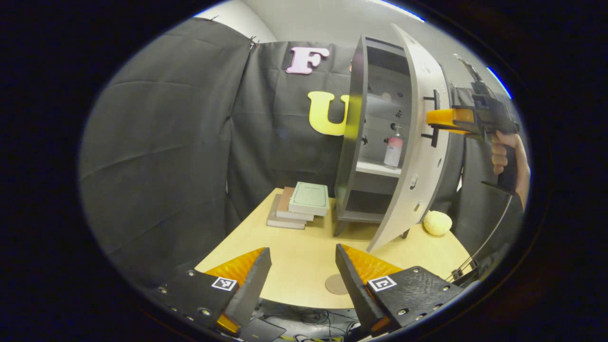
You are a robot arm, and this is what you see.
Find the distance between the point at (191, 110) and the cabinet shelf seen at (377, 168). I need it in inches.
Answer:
38.9 inches
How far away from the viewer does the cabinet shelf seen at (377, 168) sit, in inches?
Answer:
21.2 inches
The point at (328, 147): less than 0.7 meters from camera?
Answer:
nope
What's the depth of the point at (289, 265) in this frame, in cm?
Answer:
43.9 centimeters
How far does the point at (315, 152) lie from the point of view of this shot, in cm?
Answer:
98.6 centimeters
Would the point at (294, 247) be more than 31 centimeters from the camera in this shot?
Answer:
yep
